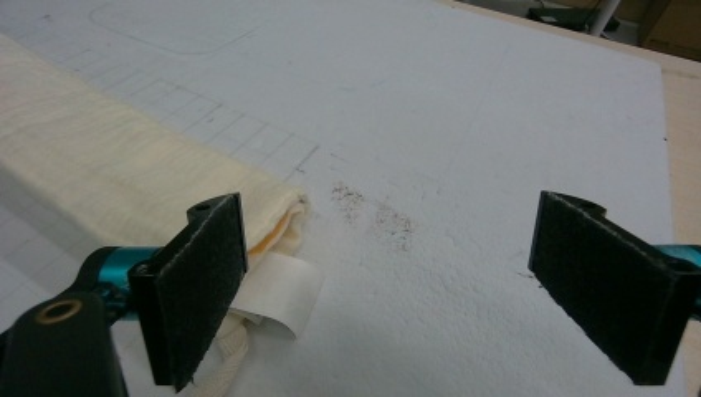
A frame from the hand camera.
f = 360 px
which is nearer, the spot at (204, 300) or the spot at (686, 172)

The nearer one is the spot at (204, 300).

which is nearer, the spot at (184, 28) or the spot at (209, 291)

The nearer one is the spot at (209, 291).

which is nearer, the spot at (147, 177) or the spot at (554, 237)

The nearer one is the spot at (554, 237).

